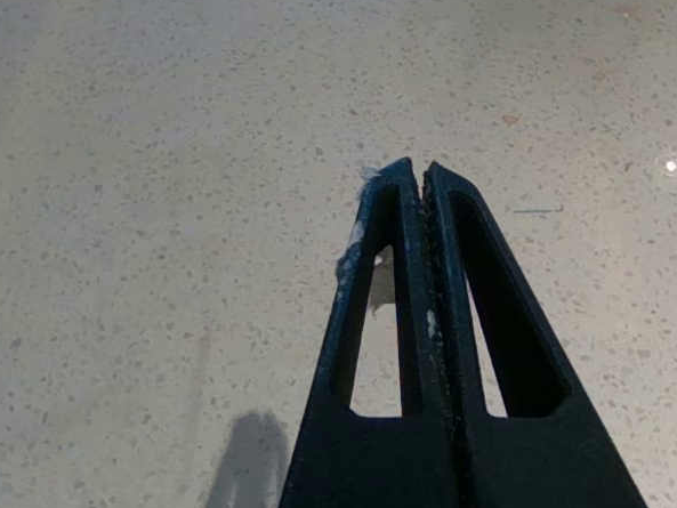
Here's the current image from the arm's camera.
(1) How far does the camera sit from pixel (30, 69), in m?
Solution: ~0.421 m
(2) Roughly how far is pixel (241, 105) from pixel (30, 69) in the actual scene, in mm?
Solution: ~125 mm
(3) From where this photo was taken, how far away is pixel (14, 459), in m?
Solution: ~0.313 m
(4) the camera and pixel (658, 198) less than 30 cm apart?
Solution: no
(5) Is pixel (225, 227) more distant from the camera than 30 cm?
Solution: yes
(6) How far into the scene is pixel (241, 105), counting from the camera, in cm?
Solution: ~40.8 cm
